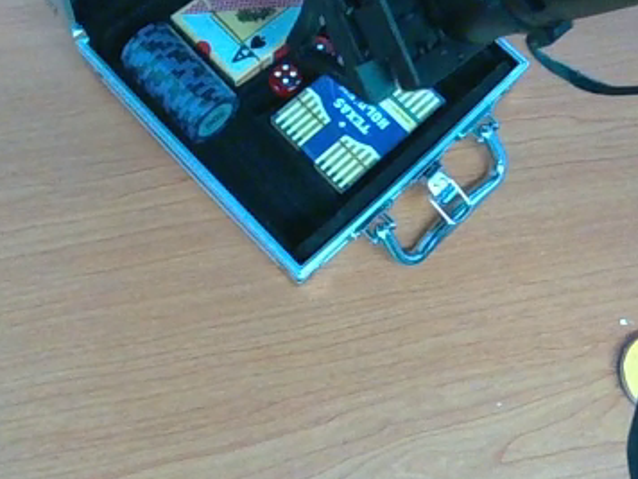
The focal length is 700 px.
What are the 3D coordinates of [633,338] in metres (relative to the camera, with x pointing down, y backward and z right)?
(0.059, -0.433, 0.190)

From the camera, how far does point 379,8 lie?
0.298 meters

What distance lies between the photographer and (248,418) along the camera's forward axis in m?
0.403

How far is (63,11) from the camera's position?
1.271 feet

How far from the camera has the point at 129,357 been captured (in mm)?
407

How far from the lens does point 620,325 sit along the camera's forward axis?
434 mm

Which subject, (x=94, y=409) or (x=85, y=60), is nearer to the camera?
(x=94, y=409)

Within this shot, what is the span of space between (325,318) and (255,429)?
0.074 m

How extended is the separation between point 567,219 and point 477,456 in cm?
15.7

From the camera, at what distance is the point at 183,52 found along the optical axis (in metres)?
0.418

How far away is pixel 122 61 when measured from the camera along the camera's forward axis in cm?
42.4

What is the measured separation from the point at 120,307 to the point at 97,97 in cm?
14.0

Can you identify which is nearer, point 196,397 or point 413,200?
point 196,397

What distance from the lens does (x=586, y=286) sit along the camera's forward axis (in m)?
0.440

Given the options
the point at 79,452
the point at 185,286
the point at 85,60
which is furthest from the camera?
the point at 85,60

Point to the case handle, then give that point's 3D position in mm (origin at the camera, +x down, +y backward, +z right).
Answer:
[445,205], at (-22, -438, 78)

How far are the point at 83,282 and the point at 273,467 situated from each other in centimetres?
15.2

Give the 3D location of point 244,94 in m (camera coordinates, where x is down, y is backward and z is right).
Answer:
(-0.092, -0.438, -0.047)
